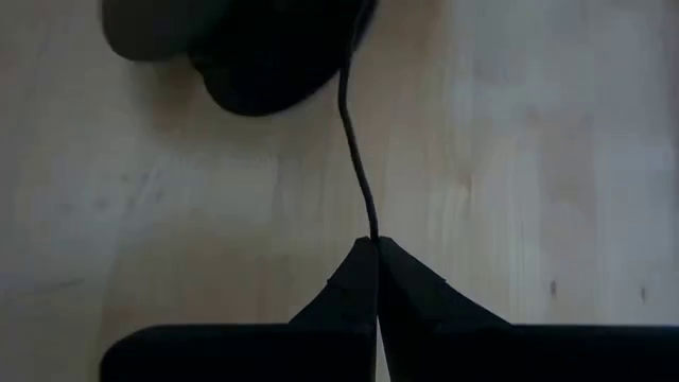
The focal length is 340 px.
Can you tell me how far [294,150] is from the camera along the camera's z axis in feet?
0.430

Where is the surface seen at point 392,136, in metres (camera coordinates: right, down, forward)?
(0.021, -0.024, 0.148)

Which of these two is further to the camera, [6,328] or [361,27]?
[361,27]

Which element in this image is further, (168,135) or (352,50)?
(352,50)

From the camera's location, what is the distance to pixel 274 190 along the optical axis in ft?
0.411

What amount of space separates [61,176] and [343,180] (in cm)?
9.1

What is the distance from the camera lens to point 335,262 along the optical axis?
5.04 inches

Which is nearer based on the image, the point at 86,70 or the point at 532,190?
the point at 86,70

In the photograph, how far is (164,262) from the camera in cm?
10.8

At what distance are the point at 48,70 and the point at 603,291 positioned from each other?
253 millimetres

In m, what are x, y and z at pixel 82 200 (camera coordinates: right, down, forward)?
(-0.079, 0.002, 0.103)

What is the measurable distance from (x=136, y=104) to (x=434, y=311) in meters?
0.113

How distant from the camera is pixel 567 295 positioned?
166mm

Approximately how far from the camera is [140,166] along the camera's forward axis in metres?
0.111

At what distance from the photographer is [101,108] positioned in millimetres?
110

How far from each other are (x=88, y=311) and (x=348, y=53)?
13.0cm

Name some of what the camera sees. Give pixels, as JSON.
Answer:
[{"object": "wire", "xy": [357, 159]}]

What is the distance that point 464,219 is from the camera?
0.153m
